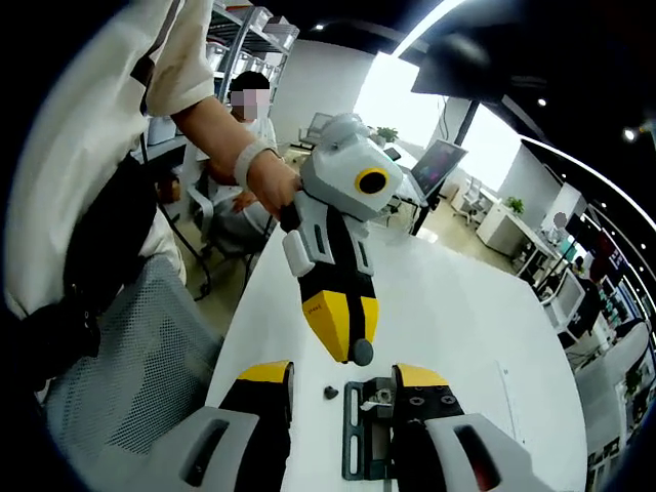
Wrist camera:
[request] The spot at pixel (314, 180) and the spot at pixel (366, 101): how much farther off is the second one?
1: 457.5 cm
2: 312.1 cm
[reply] 2
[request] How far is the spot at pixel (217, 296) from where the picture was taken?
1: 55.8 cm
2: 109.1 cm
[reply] 2
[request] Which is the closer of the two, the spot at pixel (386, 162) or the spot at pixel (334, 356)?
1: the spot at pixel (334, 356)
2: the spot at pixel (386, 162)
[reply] 1
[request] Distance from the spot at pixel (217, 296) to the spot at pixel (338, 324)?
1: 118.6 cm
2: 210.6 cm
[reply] 1
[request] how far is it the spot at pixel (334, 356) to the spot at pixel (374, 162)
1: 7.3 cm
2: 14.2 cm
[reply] 2
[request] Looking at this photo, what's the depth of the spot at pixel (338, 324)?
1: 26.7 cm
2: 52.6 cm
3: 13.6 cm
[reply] 3
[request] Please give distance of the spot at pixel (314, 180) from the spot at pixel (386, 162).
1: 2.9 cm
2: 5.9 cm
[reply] 2
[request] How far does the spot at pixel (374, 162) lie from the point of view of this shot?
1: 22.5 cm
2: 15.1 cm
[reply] 2
